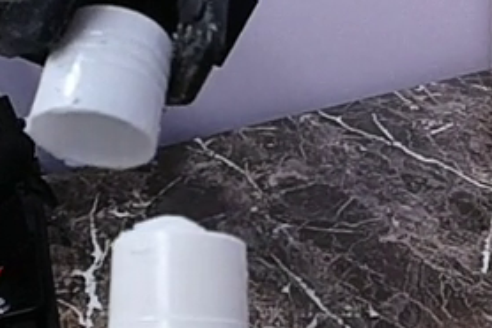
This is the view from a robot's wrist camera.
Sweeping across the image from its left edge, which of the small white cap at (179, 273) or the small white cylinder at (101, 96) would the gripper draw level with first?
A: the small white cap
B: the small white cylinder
B
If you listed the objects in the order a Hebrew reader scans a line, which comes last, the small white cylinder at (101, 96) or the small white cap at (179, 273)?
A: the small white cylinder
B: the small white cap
A
